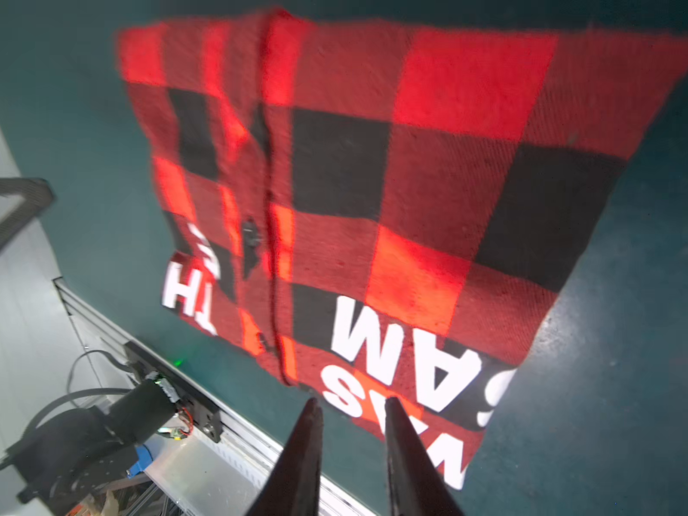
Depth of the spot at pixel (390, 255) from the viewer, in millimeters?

132 millimeters

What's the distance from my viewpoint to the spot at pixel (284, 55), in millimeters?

109 millimeters

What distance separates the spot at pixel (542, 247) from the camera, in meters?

0.103 meters

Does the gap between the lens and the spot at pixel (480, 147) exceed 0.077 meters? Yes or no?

Yes

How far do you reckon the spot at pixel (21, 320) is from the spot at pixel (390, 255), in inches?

27.0 inches

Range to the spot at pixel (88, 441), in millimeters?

318 millimeters

